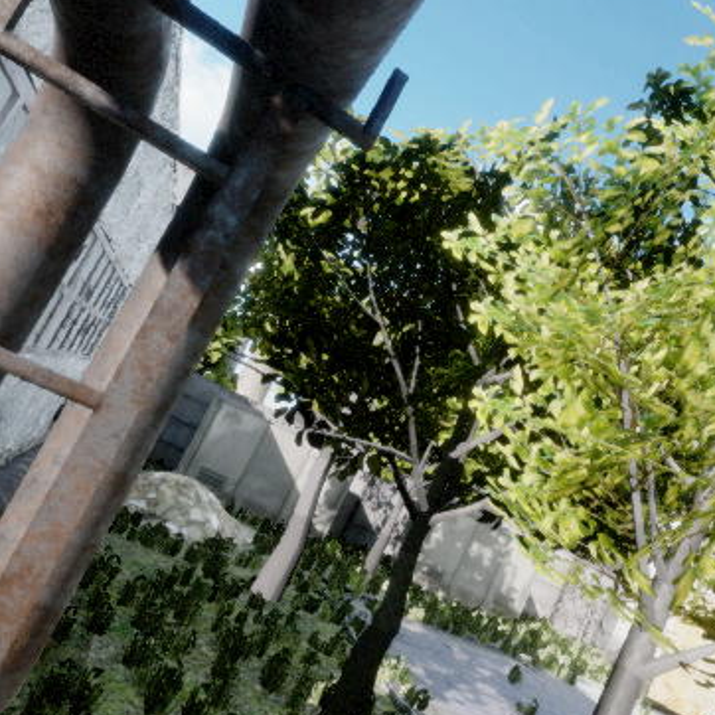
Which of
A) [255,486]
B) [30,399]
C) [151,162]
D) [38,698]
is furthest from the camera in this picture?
[255,486]

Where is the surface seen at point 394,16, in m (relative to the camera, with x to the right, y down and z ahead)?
(0.15, -1.16, 2.25)

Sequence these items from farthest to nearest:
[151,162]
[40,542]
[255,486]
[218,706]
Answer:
[255,486]
[151,162]
[218,706]
[40,542]

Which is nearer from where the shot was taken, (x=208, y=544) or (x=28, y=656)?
(x=28, y=656)

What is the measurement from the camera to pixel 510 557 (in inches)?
964

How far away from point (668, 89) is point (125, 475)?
5427 mm

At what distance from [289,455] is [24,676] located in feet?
59.5

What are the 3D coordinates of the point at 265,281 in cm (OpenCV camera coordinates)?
(-132, -112, 1012)

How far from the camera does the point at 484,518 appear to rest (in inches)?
391

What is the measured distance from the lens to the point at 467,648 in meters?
17.0

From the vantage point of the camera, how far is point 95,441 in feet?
8.36

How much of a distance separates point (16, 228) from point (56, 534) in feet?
7.30

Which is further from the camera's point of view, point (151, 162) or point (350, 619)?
point (350, 619)

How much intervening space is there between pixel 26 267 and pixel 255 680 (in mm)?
7296

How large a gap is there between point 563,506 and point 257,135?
2962 mm

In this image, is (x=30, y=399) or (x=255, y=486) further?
(x=255, y=486)

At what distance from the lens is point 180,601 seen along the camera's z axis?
1020 cm

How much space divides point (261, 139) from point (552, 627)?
31.1m

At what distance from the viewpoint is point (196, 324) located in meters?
4.32

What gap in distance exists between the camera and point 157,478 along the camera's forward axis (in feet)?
56.4

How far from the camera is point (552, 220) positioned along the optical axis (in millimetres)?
6446

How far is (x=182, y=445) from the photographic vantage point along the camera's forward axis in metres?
25.0

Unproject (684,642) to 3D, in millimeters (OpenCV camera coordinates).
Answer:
(11184, 9778, 19666)
